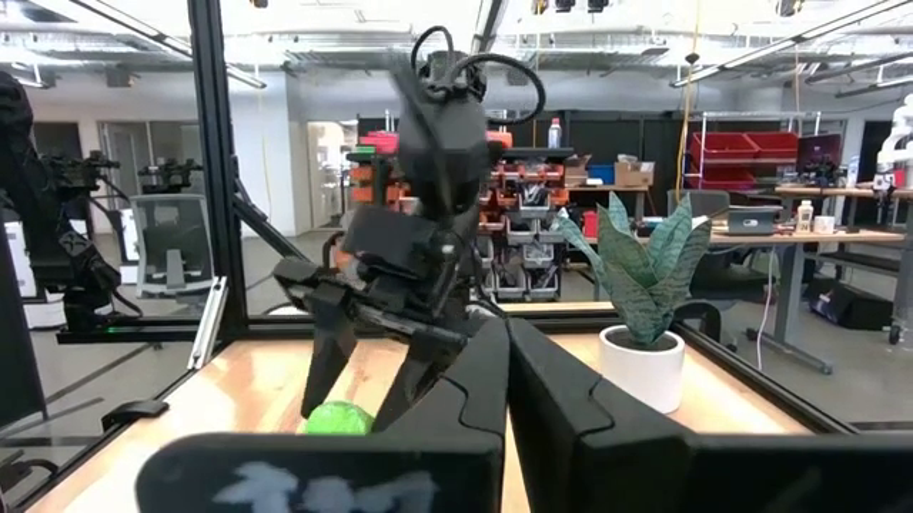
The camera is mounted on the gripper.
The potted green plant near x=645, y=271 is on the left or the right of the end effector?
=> right
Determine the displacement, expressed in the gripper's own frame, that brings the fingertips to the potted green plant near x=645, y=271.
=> right by 18.4 centimeters, down by 12.6 centimeters and forward by 34.8 centimeters
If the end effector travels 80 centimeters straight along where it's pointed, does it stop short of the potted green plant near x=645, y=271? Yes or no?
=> no
